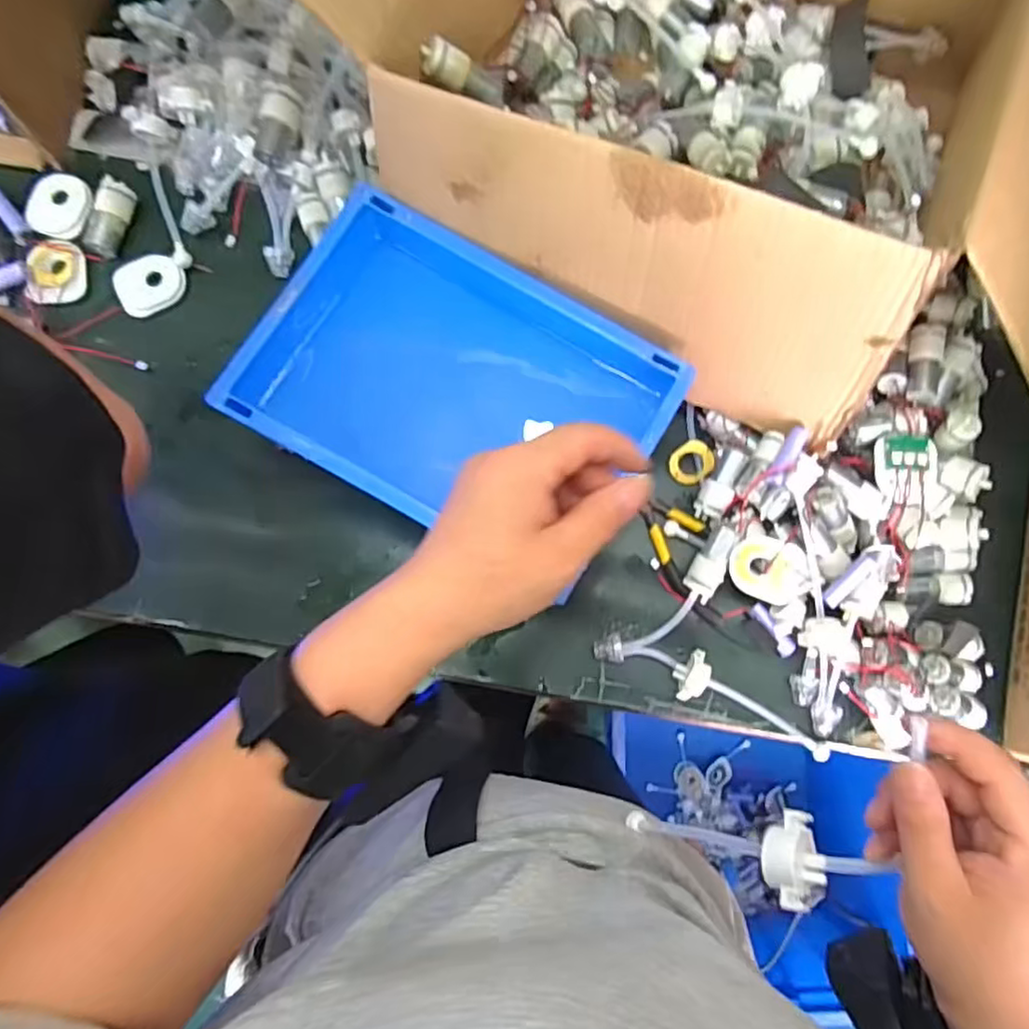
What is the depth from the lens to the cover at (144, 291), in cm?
58.8
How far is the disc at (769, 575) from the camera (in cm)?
55.4
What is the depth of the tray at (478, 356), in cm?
55.2
